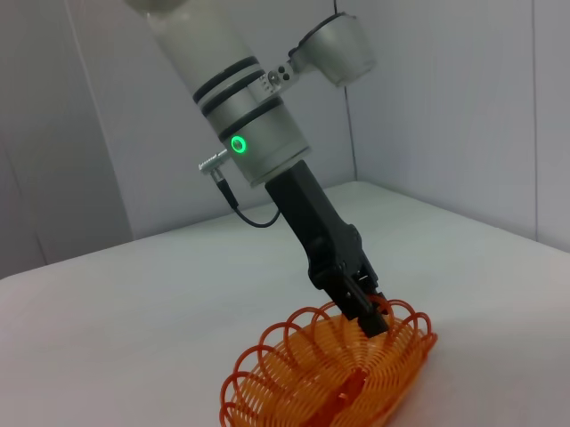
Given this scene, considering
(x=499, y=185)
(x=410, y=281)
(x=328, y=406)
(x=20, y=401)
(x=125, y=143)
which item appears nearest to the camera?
(x=328, y=406)

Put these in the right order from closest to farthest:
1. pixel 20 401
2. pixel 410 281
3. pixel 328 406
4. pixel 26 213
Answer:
pixel 328 406
pixel 20 401
pixel 410 281
pixel 26 213

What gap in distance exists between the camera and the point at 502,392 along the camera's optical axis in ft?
1.248

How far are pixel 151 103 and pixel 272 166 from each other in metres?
0.517

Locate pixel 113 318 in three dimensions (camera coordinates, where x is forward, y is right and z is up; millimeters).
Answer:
(585, -191, -112)

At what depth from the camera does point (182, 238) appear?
0.798 metres

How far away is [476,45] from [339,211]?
11.80 inches

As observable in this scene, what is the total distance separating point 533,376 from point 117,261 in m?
0.555

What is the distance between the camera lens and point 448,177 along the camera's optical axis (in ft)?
2.366

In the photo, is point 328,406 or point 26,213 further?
point 26,213

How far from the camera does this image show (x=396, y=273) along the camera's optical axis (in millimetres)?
578

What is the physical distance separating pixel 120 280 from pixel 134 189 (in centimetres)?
19.2

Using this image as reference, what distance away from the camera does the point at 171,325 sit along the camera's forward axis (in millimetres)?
549

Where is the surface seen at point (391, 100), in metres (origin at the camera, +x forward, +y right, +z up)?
(0.789, 0.147, 0.168)

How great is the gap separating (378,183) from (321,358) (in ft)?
1.703

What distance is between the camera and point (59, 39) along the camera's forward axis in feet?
3.306

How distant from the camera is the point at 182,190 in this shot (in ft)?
2.802

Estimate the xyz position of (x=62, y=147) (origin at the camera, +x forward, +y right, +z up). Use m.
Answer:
(1.070, -0.448, 0.134)

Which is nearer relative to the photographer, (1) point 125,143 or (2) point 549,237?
(2) point 549,237

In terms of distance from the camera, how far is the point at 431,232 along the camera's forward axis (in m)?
0.669

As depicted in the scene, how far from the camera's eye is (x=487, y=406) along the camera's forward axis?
0.369m

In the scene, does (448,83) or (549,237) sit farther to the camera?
(448,83)

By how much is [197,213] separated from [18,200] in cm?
43.9
